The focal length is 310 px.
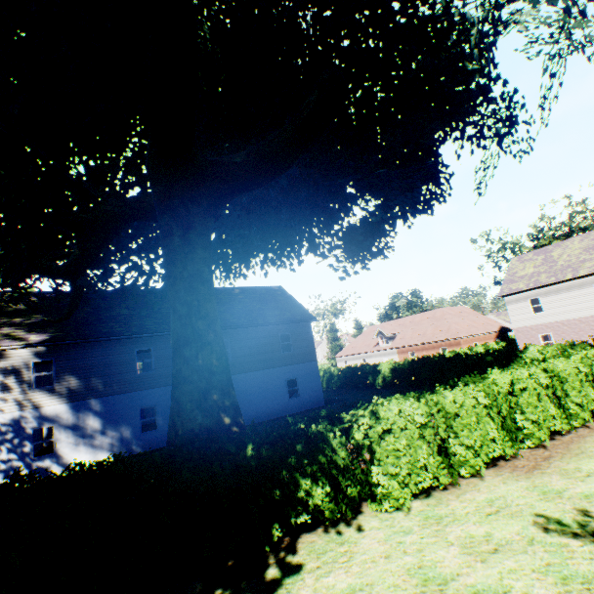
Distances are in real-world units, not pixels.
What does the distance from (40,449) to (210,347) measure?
2691 cm

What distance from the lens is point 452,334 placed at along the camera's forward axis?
37.8 m

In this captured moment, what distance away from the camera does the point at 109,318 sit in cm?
2058

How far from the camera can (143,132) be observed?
12814mm

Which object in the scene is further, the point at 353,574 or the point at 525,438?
the point at 525,438

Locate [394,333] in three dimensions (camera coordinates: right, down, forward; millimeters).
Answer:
(14619, 5522, 46982)

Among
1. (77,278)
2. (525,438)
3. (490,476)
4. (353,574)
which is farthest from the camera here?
(77,278)

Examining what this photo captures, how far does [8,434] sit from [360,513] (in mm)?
18314

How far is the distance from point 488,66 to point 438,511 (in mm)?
9917

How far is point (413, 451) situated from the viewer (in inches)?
293

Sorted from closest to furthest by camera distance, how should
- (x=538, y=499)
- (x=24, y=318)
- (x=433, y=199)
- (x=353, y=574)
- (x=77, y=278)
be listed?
(x=353, y=574), (x=538, y=499), (x=433, y=199), (x=77, y=278), (x=24, y=318)

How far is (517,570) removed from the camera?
485 centimetres

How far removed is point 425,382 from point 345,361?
32587 mm

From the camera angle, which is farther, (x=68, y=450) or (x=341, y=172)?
(x=68, y=450)

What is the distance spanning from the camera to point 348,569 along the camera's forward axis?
18.0ft

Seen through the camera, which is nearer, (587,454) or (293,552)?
(293,552)

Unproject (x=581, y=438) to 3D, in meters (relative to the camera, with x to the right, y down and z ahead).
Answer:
(8.83, 4.38, 9.65)

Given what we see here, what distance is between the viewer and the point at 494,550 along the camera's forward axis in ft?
17.6

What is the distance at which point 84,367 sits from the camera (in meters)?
18.0

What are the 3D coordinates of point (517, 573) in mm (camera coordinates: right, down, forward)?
(3391, 4264, 4772)

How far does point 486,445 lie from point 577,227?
1876 inches

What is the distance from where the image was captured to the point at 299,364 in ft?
80.8

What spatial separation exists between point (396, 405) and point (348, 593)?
168 inches
